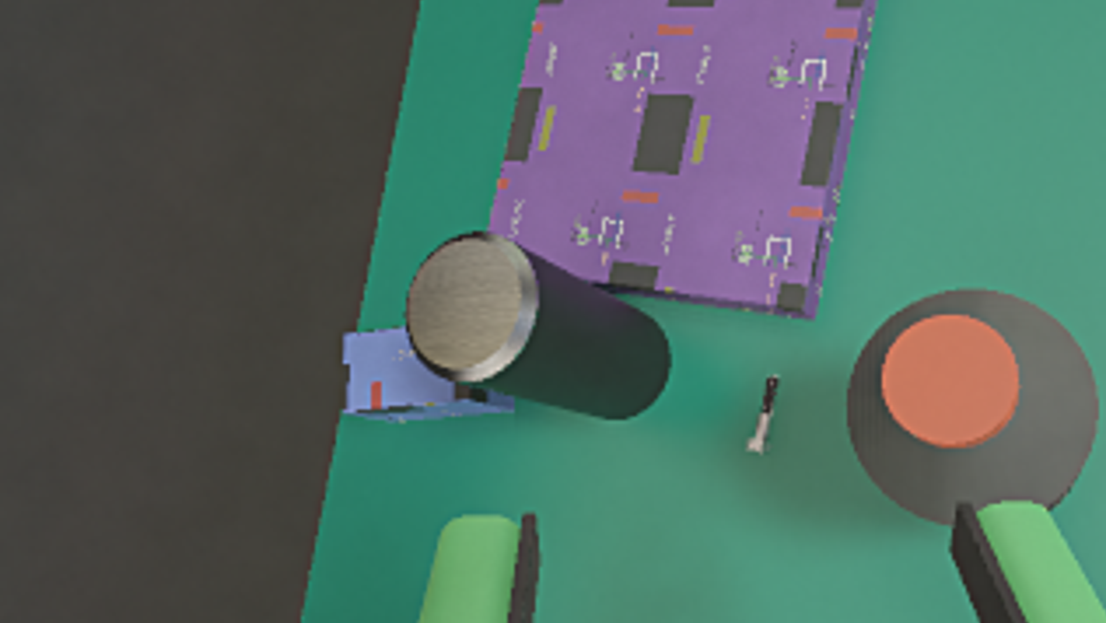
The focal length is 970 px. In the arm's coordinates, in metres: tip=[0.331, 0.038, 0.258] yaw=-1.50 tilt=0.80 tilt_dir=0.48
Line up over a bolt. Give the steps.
Bolt: at (764, 418)
Going straight down, the gripper lands at: (923, 530)
Gap right in the image ~ -0.062 m
Gap up in the image ~ 0.048 m
Image right, in the arm's axes = (cos(yaw), sin(yaw)) = (cos(-1.50), sin(-1.50)) = (0.071, -0.997)
Image up, in the arm's axes = (-sin(yaw), cos(yaw)) = (0.997, 0.071)
Move = gap right * image right + gap up * image up = -0.062 * (0.071, -0.997) + 0.048 * (0.997, 0.071) = (0.043, 0.065) m
Target = tip + move = (0.331, 0.038) + (0.043, 0.065) = (0.374, 0.103) m
Length of the move = sqrt(0.043**2 + 0.065**2) = 0.078 m
Lined up already (within 0.02 m)? 0.078 >= 0.02, so no
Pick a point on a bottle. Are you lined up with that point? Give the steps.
Bottle: at (971, 400)
Going straight down, the gripper lands at: (923, 530)
Gap right in the image ~ 0.033 m
Gap up in the image ~ 0.029 m
Image right, in the arm's axes = (cos(yaw), sin(yaw)) = (cos(-1.50), sin(-1.50)) = (0.071, -0.997)
Image up, in the arm's axes = (-sin(yaw), cos(yaw)) = (0.997, 0.071)
Move = gap right * image right + gap up * image up = 0.033 * (0.071, -0.997) + 0.029 * (0.997, 0.071) = (0.031, -0.031) m
Target = tip + move = (0.331, 0.038) + (0.031, -0.031) = (0.362, 0.007) m
Length of the move = sqrt(0.031**2 + (-0.031)**2) = 0.044 m
Lined up (within 0.02 m)? 0.044 >= 0.02, so no
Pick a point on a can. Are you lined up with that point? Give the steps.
Can: at (533, 330)
Going straight down, the gripper lands at: (923, 530)
Gap right in the image ~ -0.107 m
Gap up in the image ~ 0.069 m
Image right, in the arm's axes = (cos(yaw), sin(yaw)) = (cos(-1.50), sin(-1.50)) = (0.071, -0.997)
Image up, in the arm's axes = (-sin(yaw), cos(yaw)) = (0.997, 0.071)
Move = gap right * image right + gap up * image up = -0.107 * (0.071, -0.997) + 0.069 * (0.997, 0.071) = (0.061, 0.112) m
Target = tip + move = (0.331, 0.038) + (0.061, 0.112) = (0.392, 0.150) m
Length of the move = sqrt(0.061**2 + 0.112**2) = 0.128 m
Lined up (within 0.02 m)? 0.128 >= 0.02, so no
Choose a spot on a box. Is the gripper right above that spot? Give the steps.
Box: at (701, 68)
Going straight down, the gripper lands at: (923, 530)
Gap right in the image ~ -0.080 m
Gap up in the image ~ 0.206 m
Image right, in the arm's axes = (cos(yaw), sin(yaw)) = (cos(-1.50), sin(-1.50)) = (0.071, -0.997)
Image up, in the arm's axes = (-sin(yaw), cos(yaw)) = (0.997, 0.071)
Move = gap right * image right + gap up * image up = -0.080 * (0.071, -0.997) + 0.206 * (0.997, 0.071) = (0.200, 0.094) m
Target = tip + move = (0.331, 0.038) + (0.200, 0.094) = (0.531, 0.132) m
Length of the move = sqrt(0.200**2 + 0.094**2) = 0.221 m
Lined up (within 0.02 m)? 0.221 >= 0.02, so no
